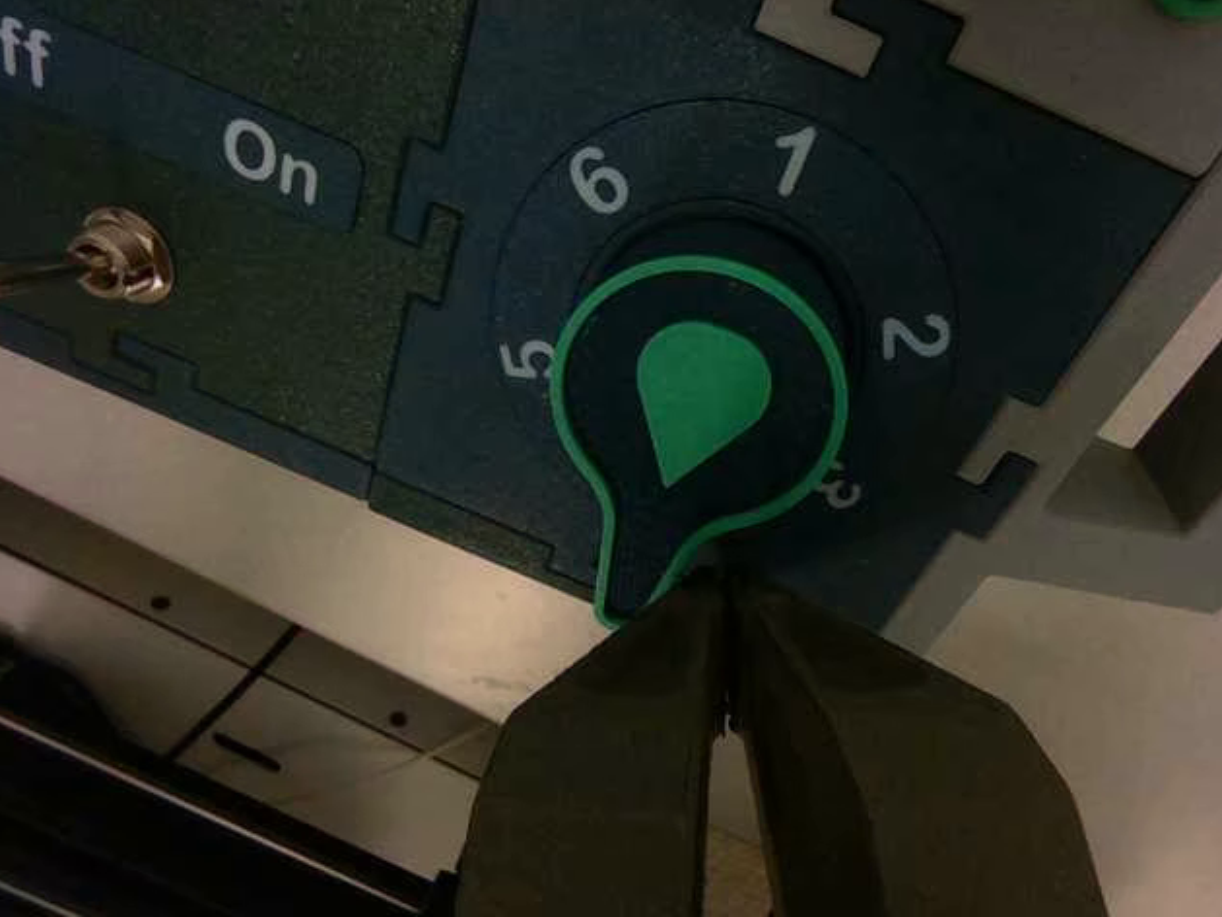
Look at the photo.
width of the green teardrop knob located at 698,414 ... 0.040 metres
